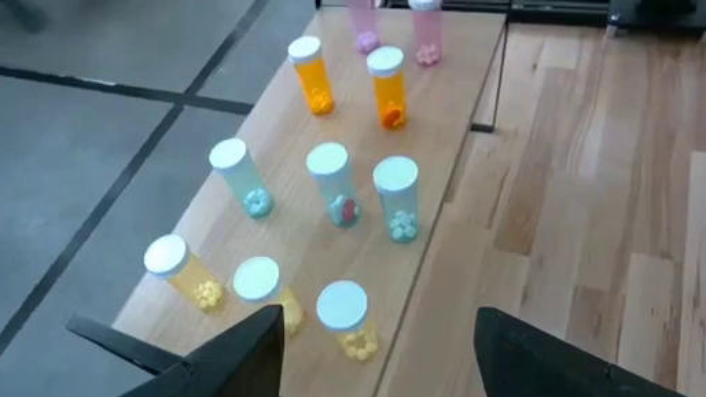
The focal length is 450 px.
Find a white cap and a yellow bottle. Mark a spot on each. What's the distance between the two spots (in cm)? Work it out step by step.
White cap: pixel (342, 301), depth ≈ 22.7 cm
Yellow bottle: pixel (304, 50), depth ≈ 34.8 cm
Offset in the image plane ≈ 18.6 cm
Depth offset = 34.8 - 22.7 = 12.1 cm
Total distance = √(offset in the image plane² + depth offset²) = √(18.6² + 12.1²) = 22.2 cm
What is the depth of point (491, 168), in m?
0.509
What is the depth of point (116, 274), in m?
1.642
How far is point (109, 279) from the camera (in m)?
1.634
